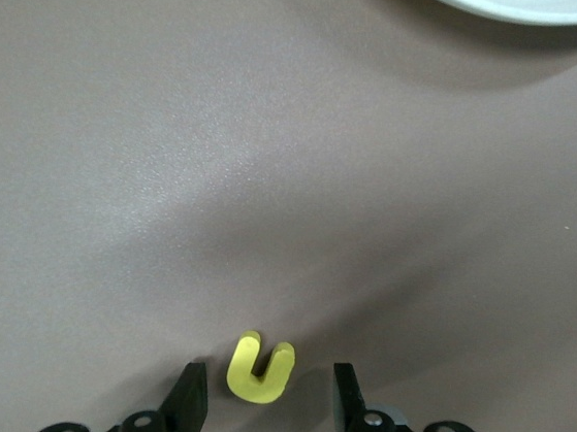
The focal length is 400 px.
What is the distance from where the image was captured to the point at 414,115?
0.160 meters

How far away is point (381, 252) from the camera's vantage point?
16.1cm

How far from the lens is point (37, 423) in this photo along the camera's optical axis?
0.156 m

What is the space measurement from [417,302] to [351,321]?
1.12 inches

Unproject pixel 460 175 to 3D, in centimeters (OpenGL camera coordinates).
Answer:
(7.0, 1.6, -16.2)

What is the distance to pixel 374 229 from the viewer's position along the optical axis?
16.1 cm

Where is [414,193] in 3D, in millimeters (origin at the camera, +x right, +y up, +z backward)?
(51, 9, -161)

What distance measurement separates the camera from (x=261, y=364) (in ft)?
0.523

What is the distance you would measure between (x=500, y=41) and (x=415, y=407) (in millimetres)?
154

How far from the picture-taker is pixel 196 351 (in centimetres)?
15.8

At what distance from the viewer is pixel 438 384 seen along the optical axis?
0.163 m

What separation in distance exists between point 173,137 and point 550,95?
15.3 centimetres

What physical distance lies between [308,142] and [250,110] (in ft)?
0.084

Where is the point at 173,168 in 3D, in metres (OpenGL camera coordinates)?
(-0.044, 0.018, -0.156)

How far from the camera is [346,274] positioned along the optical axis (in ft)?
0.527

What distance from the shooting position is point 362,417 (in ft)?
0.372

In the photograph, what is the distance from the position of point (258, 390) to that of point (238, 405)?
1.4 cm

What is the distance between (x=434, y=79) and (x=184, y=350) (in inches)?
5.79
